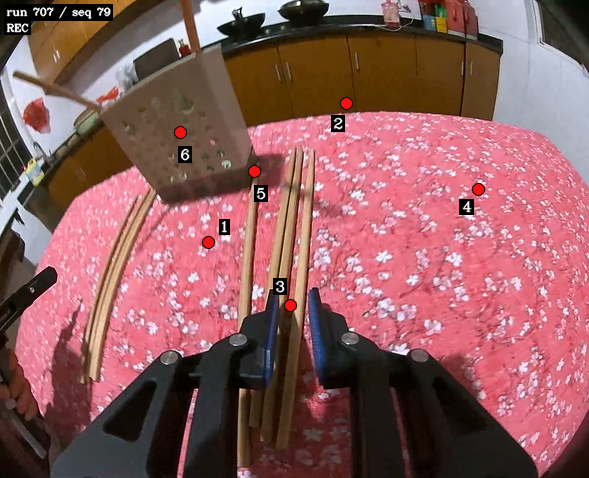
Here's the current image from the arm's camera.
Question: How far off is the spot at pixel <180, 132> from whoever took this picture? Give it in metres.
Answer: About 0.175 m.

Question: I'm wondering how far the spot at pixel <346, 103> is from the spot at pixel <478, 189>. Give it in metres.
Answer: approx 1.264 m

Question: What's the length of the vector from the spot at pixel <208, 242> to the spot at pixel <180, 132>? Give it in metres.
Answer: My estimate is 0.106 m.

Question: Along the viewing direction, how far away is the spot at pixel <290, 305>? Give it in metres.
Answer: 0.146 m or so.

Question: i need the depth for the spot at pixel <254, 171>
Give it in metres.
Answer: Roughly 0.234 m from the viewpoint.

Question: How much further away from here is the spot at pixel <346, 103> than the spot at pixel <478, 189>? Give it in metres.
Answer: 0.999 m farther.

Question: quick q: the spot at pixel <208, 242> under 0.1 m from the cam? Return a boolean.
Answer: False

